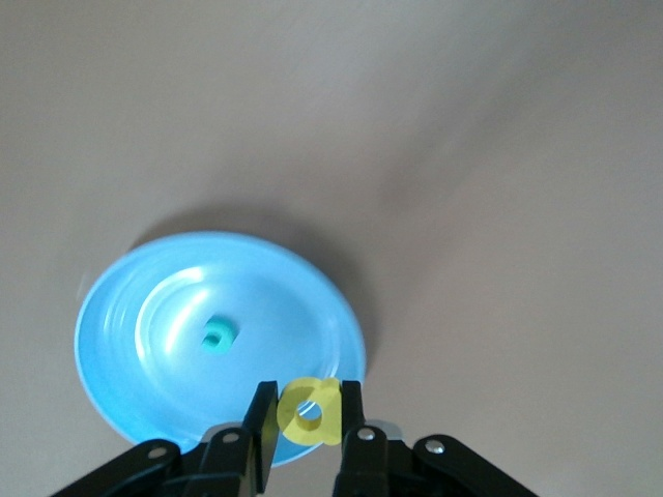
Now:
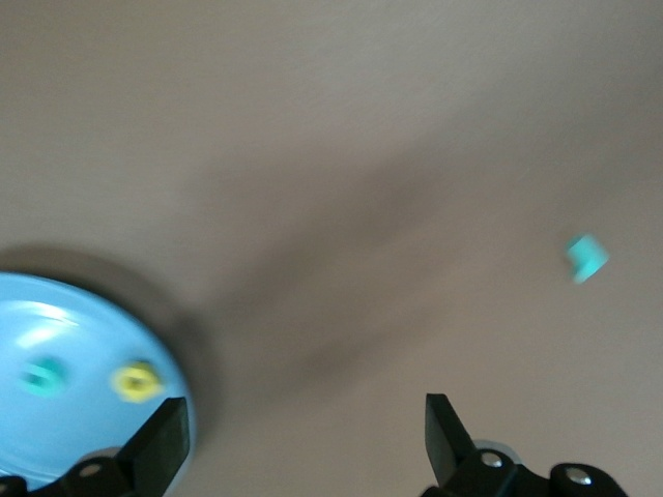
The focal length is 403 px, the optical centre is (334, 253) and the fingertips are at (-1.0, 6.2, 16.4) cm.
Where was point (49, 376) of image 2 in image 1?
[220, 331]
